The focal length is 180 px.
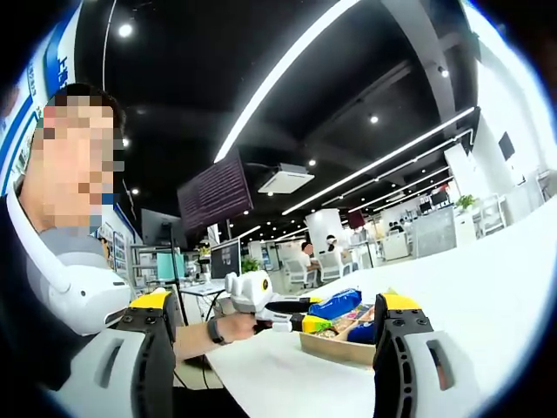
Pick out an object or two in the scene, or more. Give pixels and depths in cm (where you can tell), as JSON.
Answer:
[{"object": "tray", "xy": [337, 349], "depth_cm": 27.1}, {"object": "white table", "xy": [470, 286]}]

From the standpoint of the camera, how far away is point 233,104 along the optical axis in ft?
7.425

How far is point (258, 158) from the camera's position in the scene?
3462mm

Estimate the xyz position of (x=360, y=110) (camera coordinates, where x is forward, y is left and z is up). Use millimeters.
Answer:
(2545, -1474, 1762)

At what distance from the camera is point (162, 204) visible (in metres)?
4.227

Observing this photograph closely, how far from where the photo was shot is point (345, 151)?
3.622 meters

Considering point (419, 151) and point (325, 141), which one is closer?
point (325, 141)

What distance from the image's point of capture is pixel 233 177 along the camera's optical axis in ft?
3.318

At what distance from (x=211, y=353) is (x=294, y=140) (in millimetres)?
3334

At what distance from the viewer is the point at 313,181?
15.281 feet

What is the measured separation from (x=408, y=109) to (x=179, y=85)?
12.795 feet

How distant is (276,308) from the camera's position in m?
0.331

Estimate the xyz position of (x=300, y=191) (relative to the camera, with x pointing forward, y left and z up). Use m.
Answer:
(5.045, -0.713, 0.596)

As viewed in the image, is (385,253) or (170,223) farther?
(385,253)

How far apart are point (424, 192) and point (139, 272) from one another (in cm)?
956.1

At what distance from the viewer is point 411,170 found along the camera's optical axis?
15.300 ft

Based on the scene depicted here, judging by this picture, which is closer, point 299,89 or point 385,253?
point 299,89

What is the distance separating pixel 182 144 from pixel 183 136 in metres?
0.209
